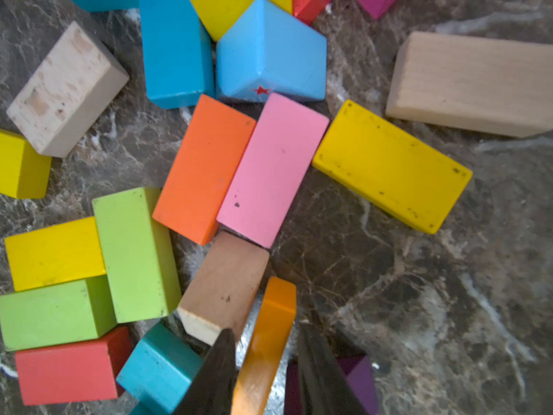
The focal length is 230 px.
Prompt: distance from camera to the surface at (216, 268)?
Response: 10.7 centimetres

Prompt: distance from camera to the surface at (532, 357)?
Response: 11.2 centimetres

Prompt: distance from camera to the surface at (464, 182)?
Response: 9.8 centimetres

